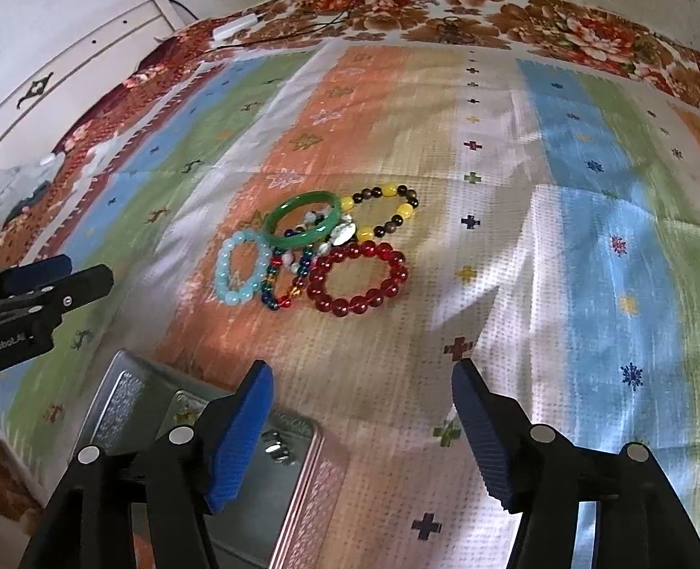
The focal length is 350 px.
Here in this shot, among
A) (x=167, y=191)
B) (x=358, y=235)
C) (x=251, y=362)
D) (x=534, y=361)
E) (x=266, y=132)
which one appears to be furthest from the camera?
(x=266, y=132)

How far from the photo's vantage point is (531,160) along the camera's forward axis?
0.305 meters

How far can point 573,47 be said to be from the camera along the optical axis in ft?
1.614

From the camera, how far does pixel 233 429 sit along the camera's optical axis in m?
0.082

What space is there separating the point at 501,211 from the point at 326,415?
216 millimetres

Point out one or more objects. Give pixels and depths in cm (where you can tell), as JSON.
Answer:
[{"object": "striped bedspread", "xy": [566, 254], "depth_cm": 23.8}, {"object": "metal tin", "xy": [265, 505], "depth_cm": 17.1}, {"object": "green bangle", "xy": [304, 219]}, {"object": "red bead bracelet", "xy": [358, 279]}, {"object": "pale blue bead bracelet", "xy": [242, 276]}]

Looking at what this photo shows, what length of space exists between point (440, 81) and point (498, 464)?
50.7cm

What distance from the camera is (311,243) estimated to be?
28.0cm

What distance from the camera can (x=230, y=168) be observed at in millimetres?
375

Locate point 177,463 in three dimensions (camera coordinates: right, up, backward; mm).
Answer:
(-40, -41, -64)

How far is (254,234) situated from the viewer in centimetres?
30.4

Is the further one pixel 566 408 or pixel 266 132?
pixel 266 132

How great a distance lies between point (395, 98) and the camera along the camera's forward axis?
410 millimetres

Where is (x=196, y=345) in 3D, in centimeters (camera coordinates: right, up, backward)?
(-12.0, -4.7, -24.7)

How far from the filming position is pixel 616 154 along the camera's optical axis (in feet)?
0.984

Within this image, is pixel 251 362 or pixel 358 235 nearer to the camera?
pixel 251 362

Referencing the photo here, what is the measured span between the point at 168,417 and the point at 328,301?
0.150 m

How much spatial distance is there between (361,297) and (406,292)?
0.105ft
